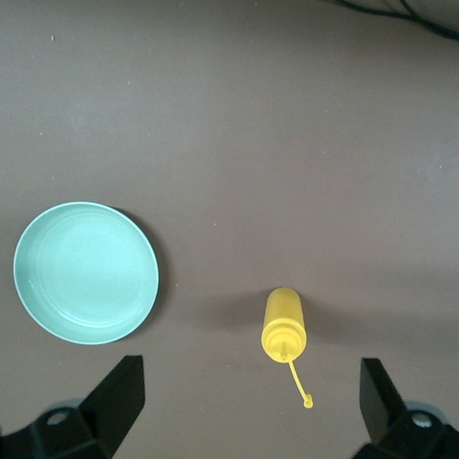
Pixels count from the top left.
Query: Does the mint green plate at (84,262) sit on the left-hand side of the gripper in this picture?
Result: yes
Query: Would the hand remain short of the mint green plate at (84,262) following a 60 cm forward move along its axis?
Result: no
